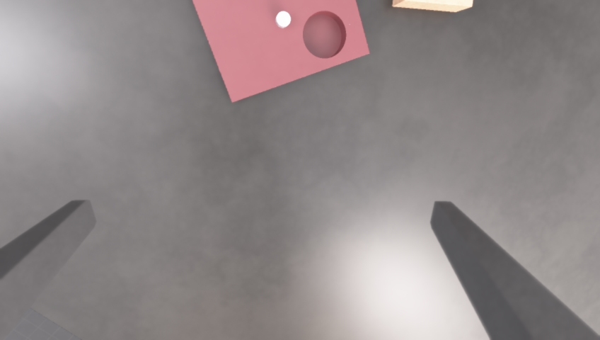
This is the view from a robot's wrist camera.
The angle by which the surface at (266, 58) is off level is 0°.
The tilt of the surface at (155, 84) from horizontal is 0°.
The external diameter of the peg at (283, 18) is 1.3 centimeters.
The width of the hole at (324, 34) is 4.3 centimeters.
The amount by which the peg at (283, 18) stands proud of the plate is 0.9 centimeters.
